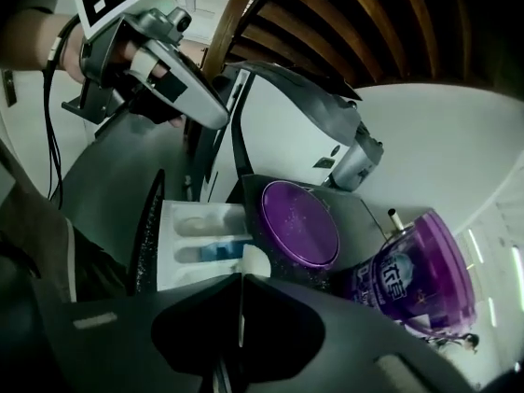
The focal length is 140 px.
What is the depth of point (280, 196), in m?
0.232
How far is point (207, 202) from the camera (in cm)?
75.5
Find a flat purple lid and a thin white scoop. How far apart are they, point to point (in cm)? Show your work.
Flat purple lid: at (300, 222), depth ≈ 21.3 cm
Thin white scoop: at (253, 262), depth ≈ 12.5 cm
Offset across the image ≈ 8.4 cm
Depth offset = 21.3 - 12.5 = 8.8 cm
Straight-line distance = √(offset across the image² + depth offset²) = √(8.4² + 8.8²) = 12.2 cm
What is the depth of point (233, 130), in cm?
50.6
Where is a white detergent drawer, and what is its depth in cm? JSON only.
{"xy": [195, 245], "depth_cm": 19.6}
